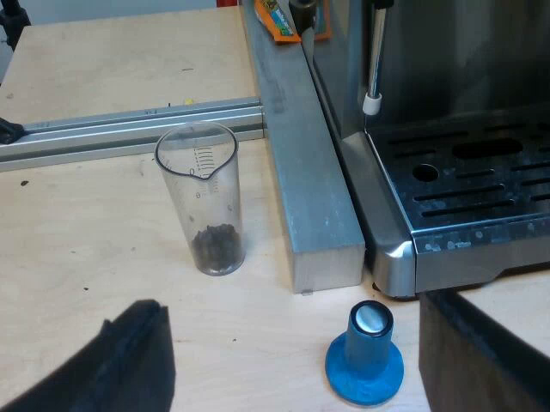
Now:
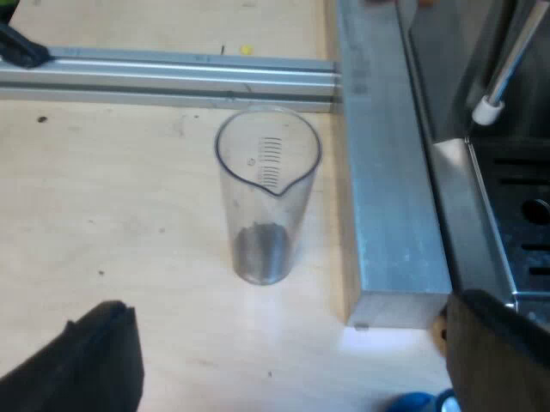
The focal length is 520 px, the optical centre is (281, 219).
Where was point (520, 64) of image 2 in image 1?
[382, 62]
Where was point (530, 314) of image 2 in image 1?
[426, 246]
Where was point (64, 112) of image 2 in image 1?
[42, 174]
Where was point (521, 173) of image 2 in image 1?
[411, 148]
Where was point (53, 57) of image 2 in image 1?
[28, 132]
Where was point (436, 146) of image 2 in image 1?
[343, 141]
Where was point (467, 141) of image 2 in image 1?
[366, 132]
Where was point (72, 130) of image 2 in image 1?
[50, 186]
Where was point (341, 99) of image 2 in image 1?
[266, 122]
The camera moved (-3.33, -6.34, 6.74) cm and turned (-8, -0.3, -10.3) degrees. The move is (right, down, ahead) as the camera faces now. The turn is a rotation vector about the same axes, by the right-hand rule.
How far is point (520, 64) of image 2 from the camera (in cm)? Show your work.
In image 1: (382, 62)
Lens distortion: small
With the camera's turn undone = (382, 62) rotated by (8, 0.3, 10.3) degrees = (425, 1)
Shift in x = 425 − 520 = -95 px
Pixels from centre = 425 − 281 = 144 px
Depth = (focal length × move right − pixels from centre × move ahead) ÷ shift = (520 × (-3.33) − 144 × 6.74) ÷ (-95) = (-1731.6 − 970.56) ÷ (-95) = -2702.16 ÷ (-95) = 28.4 cm
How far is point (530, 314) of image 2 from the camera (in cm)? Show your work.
In image 1: (426, 246)
Lens distortion: small
With the camera's turn undone = (426, 246) rotated by (8, 0.3, 10.3) degrees = (428, 199)
Shift in y = 199 − 314 = -115 px
Pixels from centre = 199 − 219 = -20 px
Depth = (focal length × move down − pixels from centre × move ahead) ÷ shift = (520 × (-6.34) − (-20) × 6.74) ÷ (-115) = (-3296.8 − (-134.8)) ÷ (-115) = -3162 ÷ (-115) = 27.5 cm
